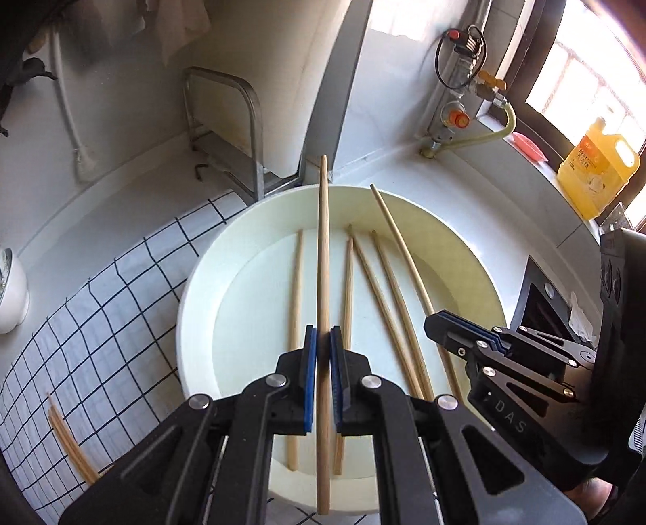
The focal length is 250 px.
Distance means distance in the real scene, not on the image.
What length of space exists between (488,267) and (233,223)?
1.230 ft

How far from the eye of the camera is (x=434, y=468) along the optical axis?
53mm

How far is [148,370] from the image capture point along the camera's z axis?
193 millimetres

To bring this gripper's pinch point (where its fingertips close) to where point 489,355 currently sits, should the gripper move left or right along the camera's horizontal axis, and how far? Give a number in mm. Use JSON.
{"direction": "right", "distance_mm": 89}

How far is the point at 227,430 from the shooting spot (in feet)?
0.21

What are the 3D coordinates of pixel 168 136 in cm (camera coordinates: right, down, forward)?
(-26.6, -23.3, 32.2)

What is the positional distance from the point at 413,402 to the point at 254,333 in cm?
16.7

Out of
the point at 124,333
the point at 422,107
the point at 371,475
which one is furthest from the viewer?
the point at 422,107

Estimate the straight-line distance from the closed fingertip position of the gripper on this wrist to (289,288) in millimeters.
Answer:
115

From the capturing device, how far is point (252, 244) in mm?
237

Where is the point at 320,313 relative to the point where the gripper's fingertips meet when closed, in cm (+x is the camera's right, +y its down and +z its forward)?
(-0.1, -1.3, -0.1)

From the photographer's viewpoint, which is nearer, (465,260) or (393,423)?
(393,423)

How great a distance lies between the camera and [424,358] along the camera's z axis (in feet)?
0.73

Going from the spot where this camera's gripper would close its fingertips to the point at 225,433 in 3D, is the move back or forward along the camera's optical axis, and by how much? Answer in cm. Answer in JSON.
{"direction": "back", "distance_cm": 6.6}

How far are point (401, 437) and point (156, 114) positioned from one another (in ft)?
1.55

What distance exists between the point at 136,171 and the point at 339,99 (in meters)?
0.35

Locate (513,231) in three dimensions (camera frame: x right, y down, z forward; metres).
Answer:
(0.408, -0.084, 0.408)

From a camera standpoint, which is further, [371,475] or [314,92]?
[314,92]

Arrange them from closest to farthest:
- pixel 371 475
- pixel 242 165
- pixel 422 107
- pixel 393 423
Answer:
pixel 393 423, pixel 371 475, pixel 242 165, pixel 422 107

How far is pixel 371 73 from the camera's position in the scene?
21.2 cm

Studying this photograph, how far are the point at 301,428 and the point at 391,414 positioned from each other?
0.03 metres

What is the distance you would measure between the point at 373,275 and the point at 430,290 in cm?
7.4

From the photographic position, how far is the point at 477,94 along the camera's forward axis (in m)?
0.29

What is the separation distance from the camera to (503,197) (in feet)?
1.34

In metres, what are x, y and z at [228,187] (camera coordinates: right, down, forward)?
(-0.138, -0.122, 0.331)

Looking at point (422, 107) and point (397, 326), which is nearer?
point (397, 326)

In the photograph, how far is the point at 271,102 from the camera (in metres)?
0.19
